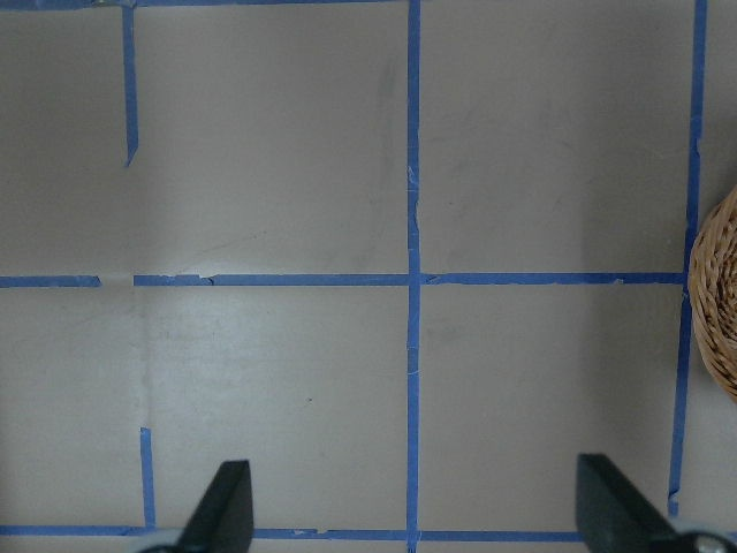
(1) Could you tell me how far apart the spot at 107,232 and the spot at 340,30 really are?
Solution: roughly 265 millimetres
(2) What depth would a depth sensor at the camera report for the spot at 107,232?
Solution: Maybe 469 millimetres.
(3) Is the spot at 276,386 at less than 330 millimetres from the camera?
Solution: no
(4) Is it more than 1000 millimetres from the camera to the spot at 555,113?
Solution: no
(5) camera to the spot at 464,156 distance pls
Solution: It's roughly 451 millimetres from the lens.
(6) Quick one: depth of the spot at 340,30?
Solution: Estimated at 443 millimetres.
